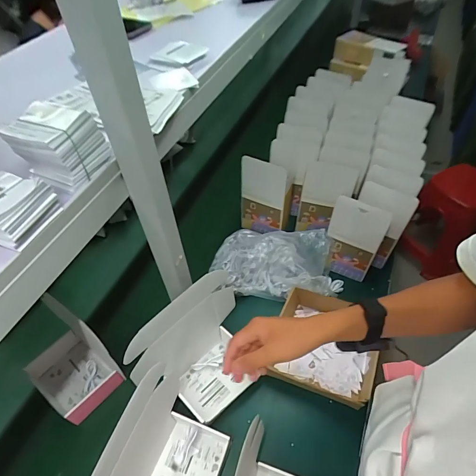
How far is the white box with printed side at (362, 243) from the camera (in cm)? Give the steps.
Opposite edges: (366, 204), (339, 274)
Real span ≈ 17.7 cm
Span in pixels = sqrt((366 - 339)^2 + (274 - 204)^2) = 75 px
Focal length ≈ 330 px
Depth = focal length * real span / span in pixels = 330 * 17.7 / 75 = 77.9 cm
